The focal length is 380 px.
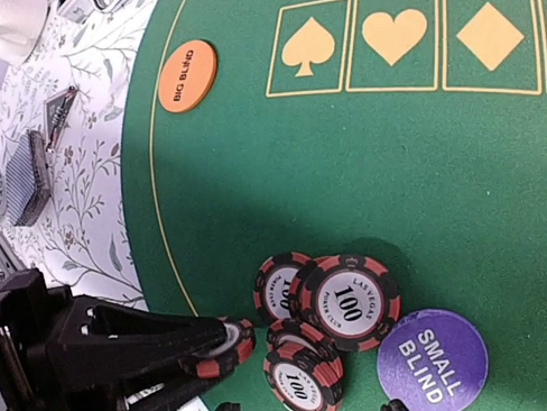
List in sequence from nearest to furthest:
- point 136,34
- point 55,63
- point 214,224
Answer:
point 214,224, point 136,34, point 55,63

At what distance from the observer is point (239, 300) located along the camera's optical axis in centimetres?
19.2

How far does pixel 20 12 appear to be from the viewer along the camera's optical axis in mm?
387

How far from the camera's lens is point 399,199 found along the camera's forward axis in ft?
0.50

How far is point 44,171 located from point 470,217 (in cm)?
36.5

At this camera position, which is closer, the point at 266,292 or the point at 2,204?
the point at 266,292

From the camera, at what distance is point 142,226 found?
24.0cm

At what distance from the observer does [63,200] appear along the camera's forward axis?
0.31 m

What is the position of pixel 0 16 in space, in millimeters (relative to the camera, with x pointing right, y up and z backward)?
(-352, 242, -364)

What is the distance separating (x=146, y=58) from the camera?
26.0 centimetres

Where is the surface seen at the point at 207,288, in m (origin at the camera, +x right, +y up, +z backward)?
(-0.036, -0.045, -0.204)

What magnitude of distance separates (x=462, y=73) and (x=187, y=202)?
159 mm

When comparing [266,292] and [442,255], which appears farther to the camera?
[266,292]

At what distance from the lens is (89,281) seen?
277 millimetres

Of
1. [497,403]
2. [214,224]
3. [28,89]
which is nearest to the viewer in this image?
[497,403]

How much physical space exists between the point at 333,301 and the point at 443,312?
4.4 centimetres

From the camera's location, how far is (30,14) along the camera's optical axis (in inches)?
15.75

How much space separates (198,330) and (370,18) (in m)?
0.17

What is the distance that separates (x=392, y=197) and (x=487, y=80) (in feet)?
0.21

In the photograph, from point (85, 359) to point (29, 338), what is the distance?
3.0 centimetres

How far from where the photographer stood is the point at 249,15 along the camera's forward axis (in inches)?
8.28

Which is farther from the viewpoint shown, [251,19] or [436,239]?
[251,19]

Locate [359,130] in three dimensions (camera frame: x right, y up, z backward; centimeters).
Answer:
(3.8, 3.4, -16.6)
